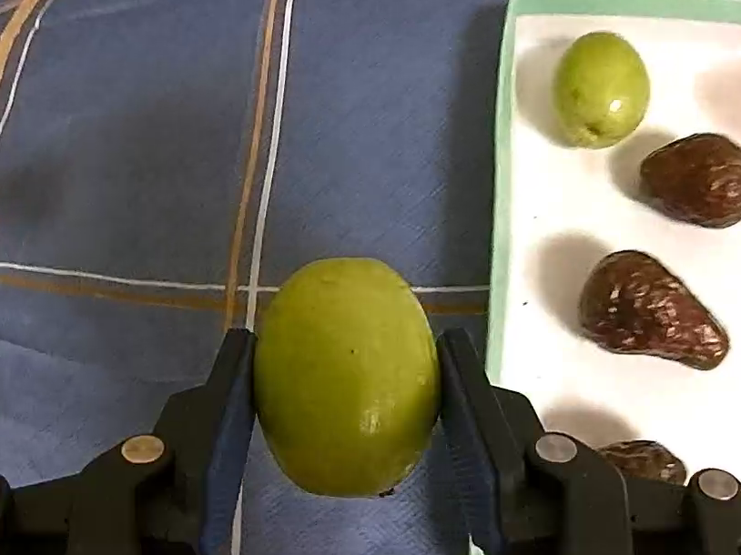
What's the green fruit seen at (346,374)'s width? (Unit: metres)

Close to 0.04 m.

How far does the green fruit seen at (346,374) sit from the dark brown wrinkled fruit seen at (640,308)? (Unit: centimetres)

About 10 cm.

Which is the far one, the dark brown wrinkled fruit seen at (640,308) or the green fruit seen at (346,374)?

The dark brown wrinkled fruit is further.

